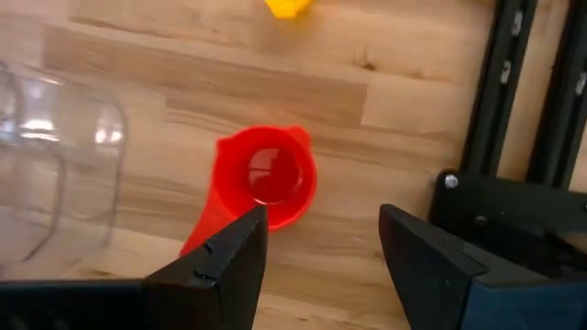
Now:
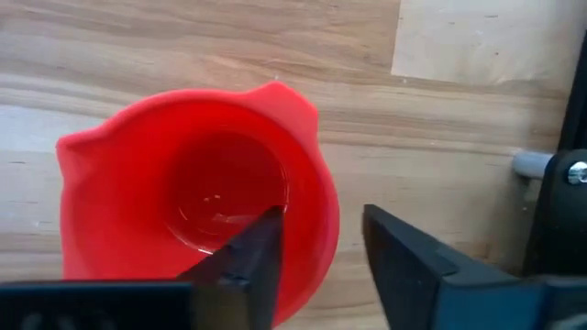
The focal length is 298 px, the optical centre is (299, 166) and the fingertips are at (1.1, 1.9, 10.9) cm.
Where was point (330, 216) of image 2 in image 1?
[312, 193]
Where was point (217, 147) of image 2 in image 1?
[271, 151]
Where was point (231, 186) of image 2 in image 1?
[275, 171]
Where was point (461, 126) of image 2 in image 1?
[399, 154]
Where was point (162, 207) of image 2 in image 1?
[245, 176]
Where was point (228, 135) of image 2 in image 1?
[276, 146]
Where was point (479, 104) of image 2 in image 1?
[411, 142]
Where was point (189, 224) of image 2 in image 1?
[254, 187]
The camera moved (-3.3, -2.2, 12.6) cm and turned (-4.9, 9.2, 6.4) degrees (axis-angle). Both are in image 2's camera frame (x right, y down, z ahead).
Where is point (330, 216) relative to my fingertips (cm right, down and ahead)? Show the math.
Match in image 1: (312, 193)
Lens distortion: small
Without the rotation = (312, 193) rotated by (4.9, -9.2, -6.4) degrees = (266, 169)
Disparity in x = 266 - 330 = -64 px
Pixels from centre = 266 - 299 = -33 px
Depth = (focal length * move right - pixels from centre * move ahead) / disparity = (298 * (-3.3) - (-33) * 12.6) / (-64) = (-983.4 - (-415.8)) / (-64) = -567.6 / (-64) = 8.9 cm
Right of the camera = (x - centre x) * depth / focal length = (330 - 299) * 8.9 / 298 = 0.9 cm
Down from the camera = (y - centre y) * depth / focal length = (216 - 166) * 8.9 / 298 = 1.5 cm
From the fingertips = (right, down, depth) - fingertips = (0.9, 1.5, 8.9) - (1.1, 1.9, 10.9) = (-0.2, -0.4, -2.0) cm
Between the fingers? maybe
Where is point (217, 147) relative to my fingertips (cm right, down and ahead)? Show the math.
Match in image 1: (271, 151)
Lens distortion: small, but there's too little parallax to triangulate reliably
Depth: about 12.0 cm
Right of the camera = (x - centre x) * depth / focal length = (217 - 299) * 12.0 / 298 = -3.3 cm
Down from the camera = (y - centre y) * depth / focal length = (147 - 166) * 12.0 / 298 = -0.8 cm
From the fingertips = (right, down, depth) - fingertips = (-3.3, -0.8, 12.0) - (1.1, 1.9, 10.9) = (-4.4, -2.7, 1.1) cm
Between the fingers? no
